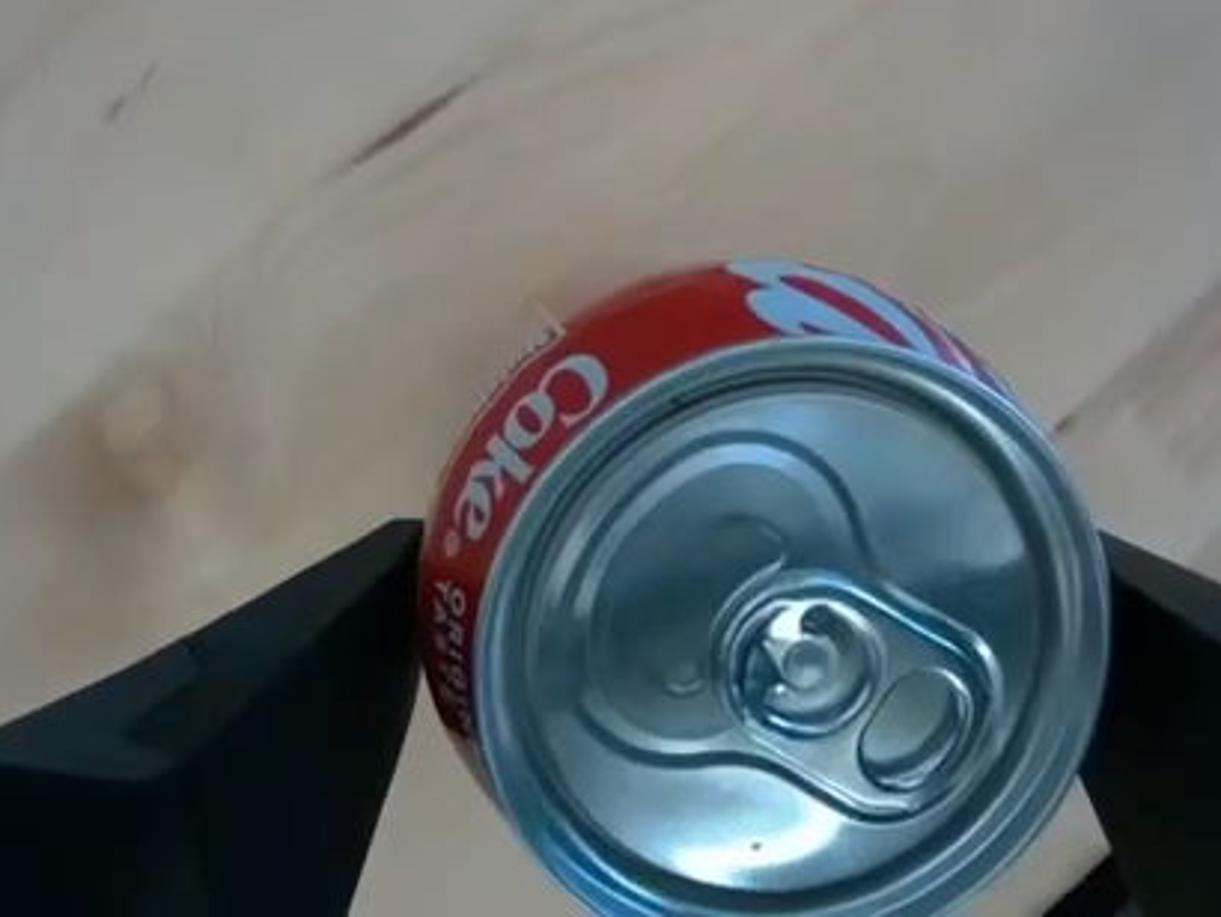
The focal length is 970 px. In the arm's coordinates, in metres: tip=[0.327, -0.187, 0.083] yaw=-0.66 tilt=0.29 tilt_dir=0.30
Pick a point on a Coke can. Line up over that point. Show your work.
Coke can: pixel (769, 590)
Where the gripper would land: (711, 559)
Offset right in the image ≈ -0.001 m
Offset up in the image ≈ 0.005 m (as if seen from straight overhead; perspective puts the point's pixel below the landing spot)
Image right, in the arm's axes = (cos(yaw), sin(yaw)) = (cos(-0.66), sin(-0.66)) = (0.790, -0.613)
Image up, in the arm's axes = (-sin(yaw), cos(yaw)) = (0.613, 0.790)
Move = offset right × image right + offset up × image up = -0.001 × (0.790, -0.613) + 0.005 × (0.613, 0.790) = (0.002, 0.005) m
New position = tip + move = (0.327, -0.187) + (0.002, 0.005) = (0.329, -0.182) m
Length of the move = √(0.002² + 0.005²) = 0.005 m
Lined up already (within 0.02 m)? 0.005 < 0.02, so yes
